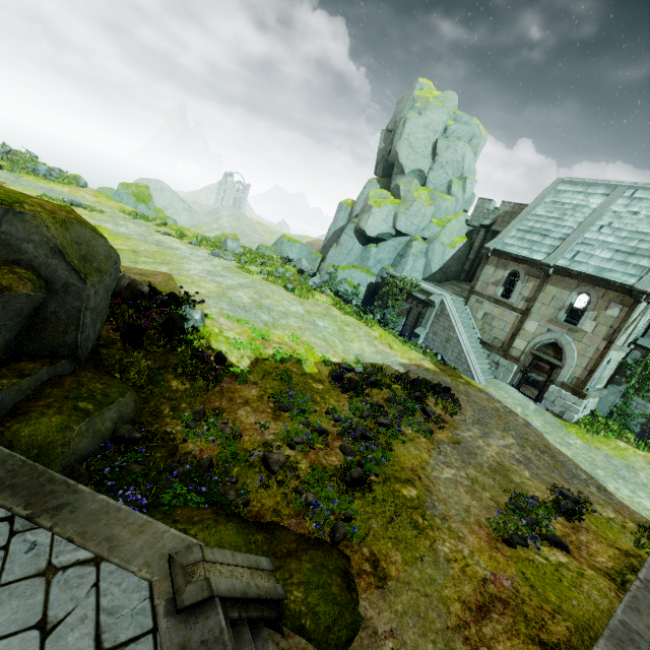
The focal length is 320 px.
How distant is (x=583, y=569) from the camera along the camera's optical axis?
768 centimetres

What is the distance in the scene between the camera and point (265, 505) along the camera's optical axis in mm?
7105

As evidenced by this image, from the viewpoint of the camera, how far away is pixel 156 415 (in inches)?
340

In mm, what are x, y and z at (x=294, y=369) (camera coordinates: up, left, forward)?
(-1717, 1204, 12633)

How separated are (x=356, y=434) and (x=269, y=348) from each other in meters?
4.86

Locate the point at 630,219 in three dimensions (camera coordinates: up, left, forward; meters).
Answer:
(5.86, -17.01, 18.11)

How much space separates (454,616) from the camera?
6.14 meters

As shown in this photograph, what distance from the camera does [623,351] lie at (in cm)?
1852

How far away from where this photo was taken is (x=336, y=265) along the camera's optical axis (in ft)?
93.1

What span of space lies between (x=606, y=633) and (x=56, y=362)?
39.3 feet

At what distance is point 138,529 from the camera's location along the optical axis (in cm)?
475

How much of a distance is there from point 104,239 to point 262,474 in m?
7.30

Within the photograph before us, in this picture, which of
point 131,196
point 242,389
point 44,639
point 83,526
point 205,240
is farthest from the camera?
point 131,196

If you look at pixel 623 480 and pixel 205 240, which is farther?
pixel 205 240

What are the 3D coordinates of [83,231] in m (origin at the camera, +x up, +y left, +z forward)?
(2.32, 5.95, 8.02)

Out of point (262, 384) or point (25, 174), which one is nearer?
point (262, 384)

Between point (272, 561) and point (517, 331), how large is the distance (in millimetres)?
19525

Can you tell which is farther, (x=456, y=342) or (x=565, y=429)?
(x=456, y=342)

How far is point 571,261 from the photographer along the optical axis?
718 inches

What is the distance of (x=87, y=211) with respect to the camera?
23.2 metres

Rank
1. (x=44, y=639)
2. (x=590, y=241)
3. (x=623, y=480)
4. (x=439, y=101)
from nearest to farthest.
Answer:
(x=44, y=639)
(x=623, y=480)
(x=590, y=241)
(x=439, y=101)

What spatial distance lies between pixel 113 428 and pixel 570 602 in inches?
413

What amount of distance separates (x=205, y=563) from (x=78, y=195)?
3366 cm
